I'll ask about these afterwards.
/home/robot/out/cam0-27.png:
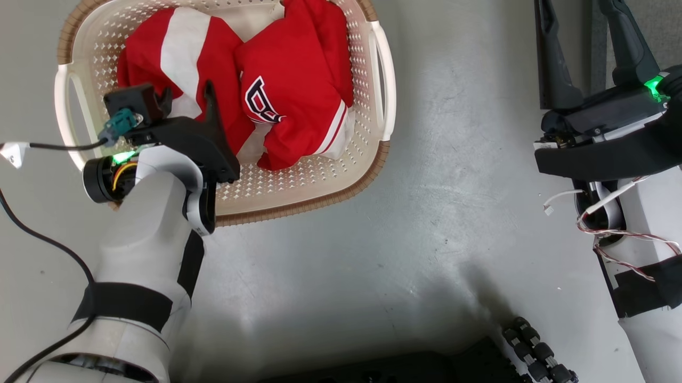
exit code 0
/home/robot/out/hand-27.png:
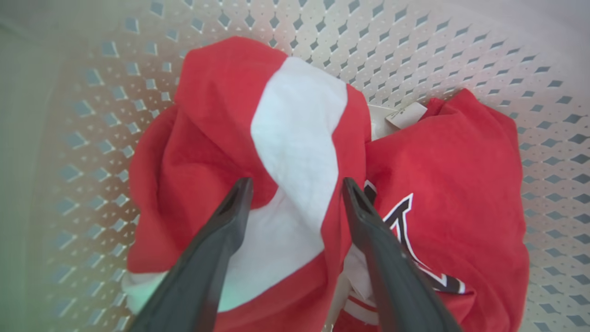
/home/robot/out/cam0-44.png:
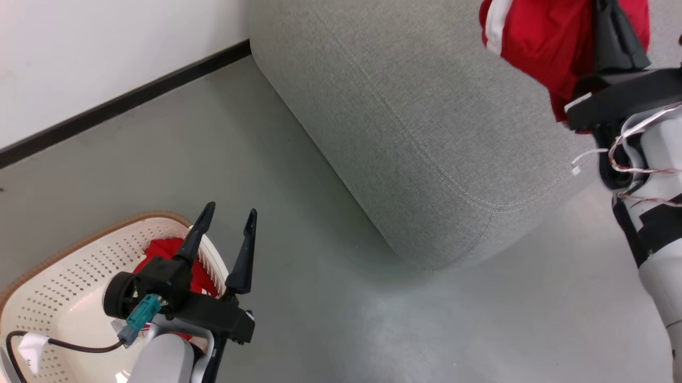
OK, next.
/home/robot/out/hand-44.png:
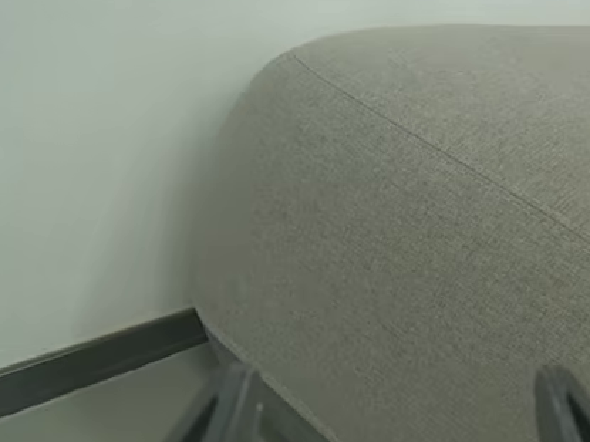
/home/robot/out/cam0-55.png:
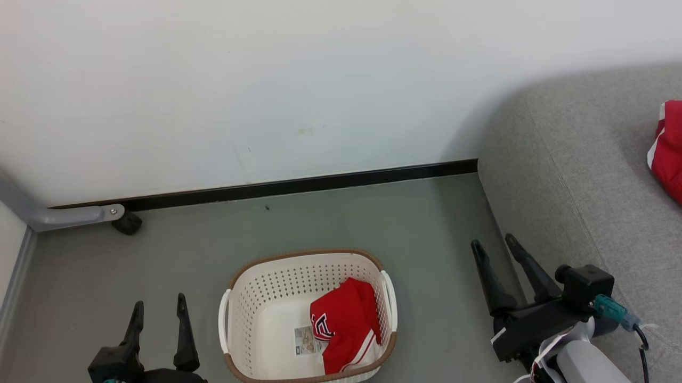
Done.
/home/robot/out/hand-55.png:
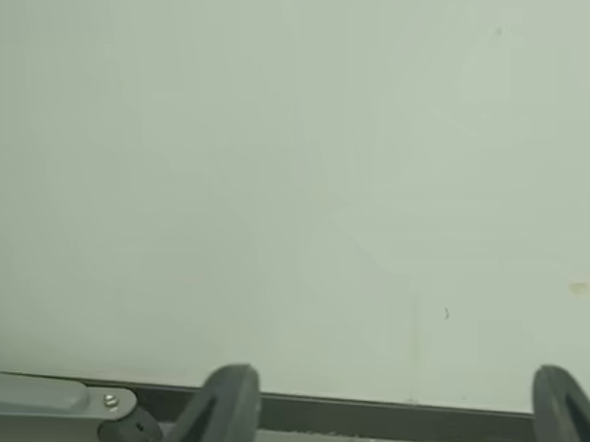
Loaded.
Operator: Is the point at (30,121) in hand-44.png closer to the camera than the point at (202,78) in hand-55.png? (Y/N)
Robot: Y.
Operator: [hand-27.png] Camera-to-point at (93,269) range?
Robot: 106 millimetres.
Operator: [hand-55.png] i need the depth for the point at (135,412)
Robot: 675 millimetres.
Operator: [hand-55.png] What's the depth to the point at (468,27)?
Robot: 524 millimetres.
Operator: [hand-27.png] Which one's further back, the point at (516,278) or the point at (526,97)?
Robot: The point at (526,97).
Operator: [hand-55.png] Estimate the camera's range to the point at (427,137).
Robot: 562 millimetres.
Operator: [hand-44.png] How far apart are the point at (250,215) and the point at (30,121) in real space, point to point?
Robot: 150 millimetres.
